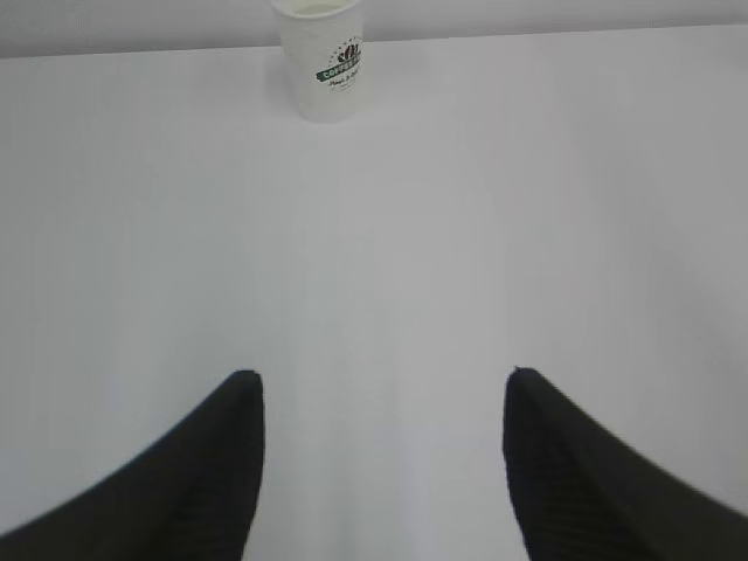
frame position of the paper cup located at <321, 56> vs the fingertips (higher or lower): higher
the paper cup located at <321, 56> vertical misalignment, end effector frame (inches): up: 2.3
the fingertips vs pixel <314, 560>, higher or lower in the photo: higher
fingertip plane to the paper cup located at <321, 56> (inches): 16.1
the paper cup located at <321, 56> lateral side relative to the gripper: left
